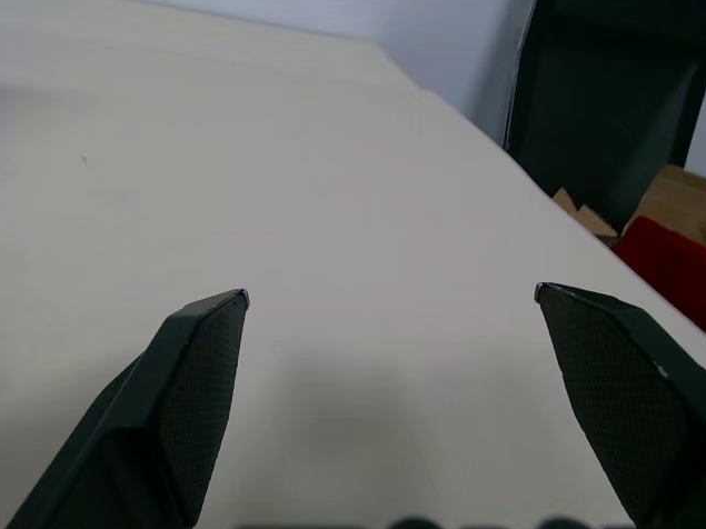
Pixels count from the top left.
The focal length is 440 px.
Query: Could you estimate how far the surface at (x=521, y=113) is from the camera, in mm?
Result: 814 millimetres
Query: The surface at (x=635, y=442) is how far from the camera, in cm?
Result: 7.1 centimetres
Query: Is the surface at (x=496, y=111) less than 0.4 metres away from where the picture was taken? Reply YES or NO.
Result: NO
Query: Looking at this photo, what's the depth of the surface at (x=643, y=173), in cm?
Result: 88.1 centimetres
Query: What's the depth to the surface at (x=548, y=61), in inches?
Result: 30.9 inches
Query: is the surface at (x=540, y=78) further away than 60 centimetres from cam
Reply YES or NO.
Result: YES
